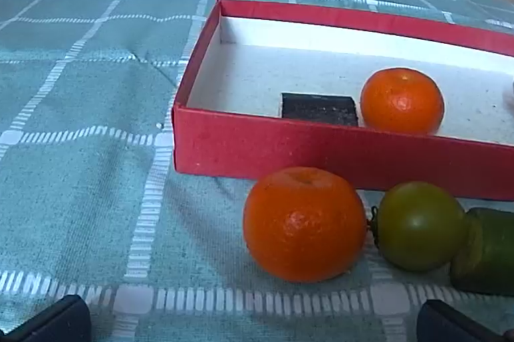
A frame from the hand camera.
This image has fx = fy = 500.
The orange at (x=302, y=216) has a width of 43 mm.
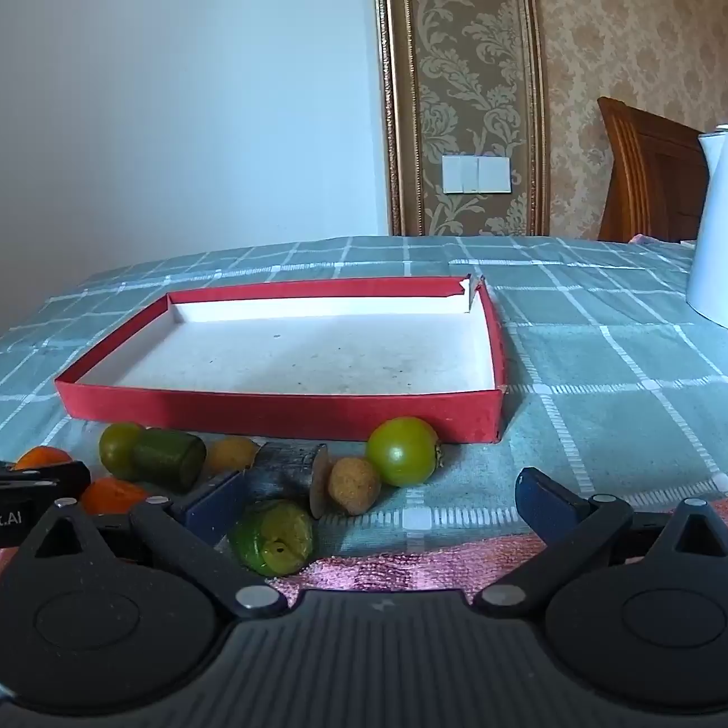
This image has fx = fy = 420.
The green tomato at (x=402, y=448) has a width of 33 mm.
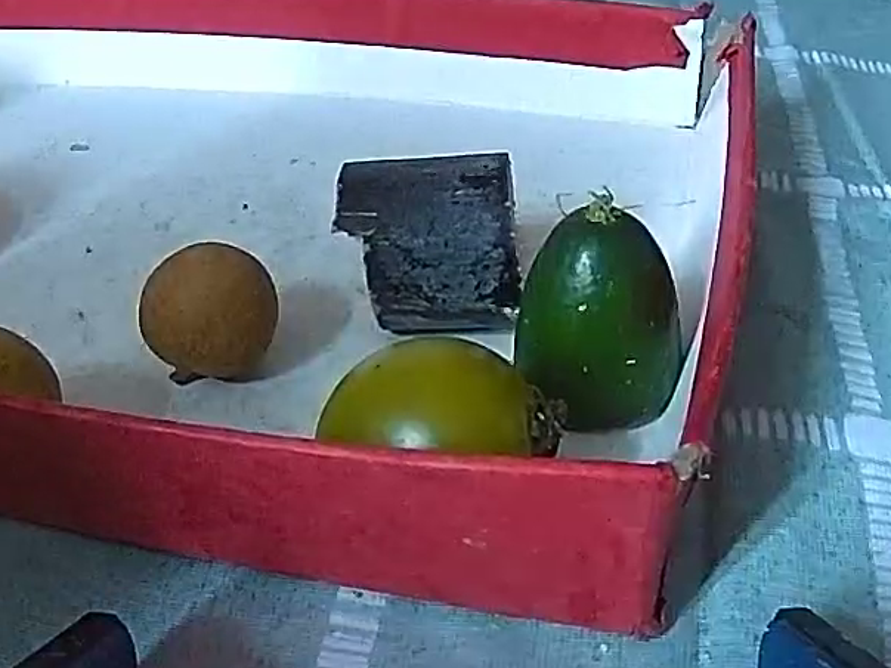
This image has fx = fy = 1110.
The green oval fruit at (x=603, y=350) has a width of 29 mm.
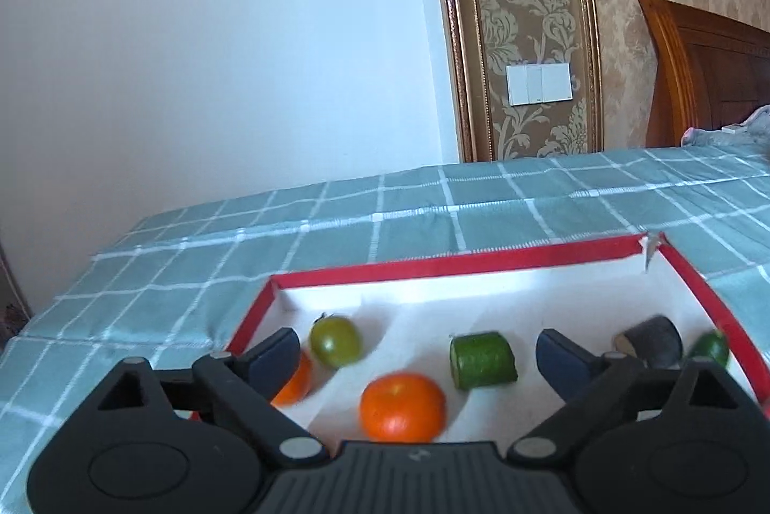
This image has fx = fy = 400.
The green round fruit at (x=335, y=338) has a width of 33 mm.
